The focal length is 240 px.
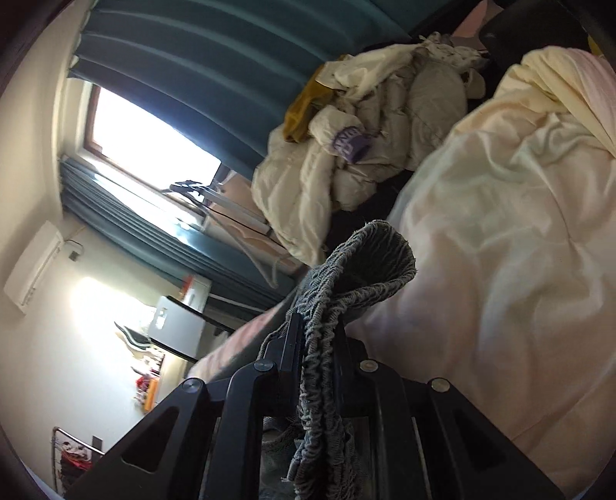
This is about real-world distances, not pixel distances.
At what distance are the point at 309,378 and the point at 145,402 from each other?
1.654 metres

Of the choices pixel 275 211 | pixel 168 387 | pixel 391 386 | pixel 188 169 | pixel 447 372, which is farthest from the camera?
pixel 188 169

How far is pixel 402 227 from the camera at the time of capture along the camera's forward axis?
0.738 ft

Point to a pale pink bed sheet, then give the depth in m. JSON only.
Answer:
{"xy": [500, 239], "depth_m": 0.124}

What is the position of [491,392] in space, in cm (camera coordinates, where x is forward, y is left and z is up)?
(9.2, -10.7, -8.1)

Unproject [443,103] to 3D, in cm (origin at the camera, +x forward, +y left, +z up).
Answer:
(41.1, -31.5, 37.2)

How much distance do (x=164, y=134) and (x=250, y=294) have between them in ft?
4.543

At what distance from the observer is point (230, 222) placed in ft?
3.884

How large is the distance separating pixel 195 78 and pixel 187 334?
1.425 metres

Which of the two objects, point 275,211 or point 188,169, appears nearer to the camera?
point 275,211

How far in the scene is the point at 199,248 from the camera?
1552 millimetres

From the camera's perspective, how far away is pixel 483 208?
142 mm

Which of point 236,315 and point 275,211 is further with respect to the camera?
point 236,315

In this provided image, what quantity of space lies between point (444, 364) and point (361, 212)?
59.9 cm

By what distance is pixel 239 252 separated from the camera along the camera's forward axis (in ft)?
5.629

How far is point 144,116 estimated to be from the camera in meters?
1.024

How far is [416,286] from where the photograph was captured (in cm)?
17.6

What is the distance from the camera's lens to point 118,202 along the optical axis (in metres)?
1.262
